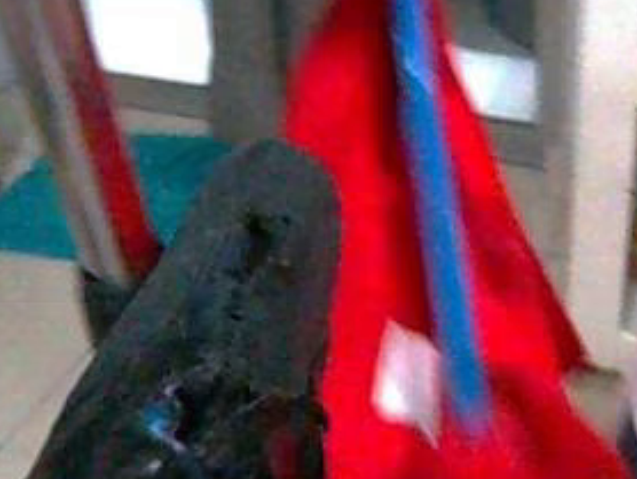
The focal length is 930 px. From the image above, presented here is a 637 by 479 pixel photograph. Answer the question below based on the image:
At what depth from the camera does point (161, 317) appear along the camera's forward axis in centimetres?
6.9

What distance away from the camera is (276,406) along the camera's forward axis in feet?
0.235

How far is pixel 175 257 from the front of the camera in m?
0.076

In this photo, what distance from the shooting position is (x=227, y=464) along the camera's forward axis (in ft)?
0.218

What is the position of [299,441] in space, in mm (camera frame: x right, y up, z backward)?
(-1, -15, -75)

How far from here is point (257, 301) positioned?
7.3 cm

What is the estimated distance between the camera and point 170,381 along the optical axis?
6.5 centimetres

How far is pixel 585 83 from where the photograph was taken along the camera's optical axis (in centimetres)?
87.4

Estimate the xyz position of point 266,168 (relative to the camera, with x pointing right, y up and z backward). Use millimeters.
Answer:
(-5, 7, -87)

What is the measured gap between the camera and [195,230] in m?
0.079

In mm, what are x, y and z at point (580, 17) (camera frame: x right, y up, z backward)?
(245, 208, -839)

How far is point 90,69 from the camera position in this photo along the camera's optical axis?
0.292 m
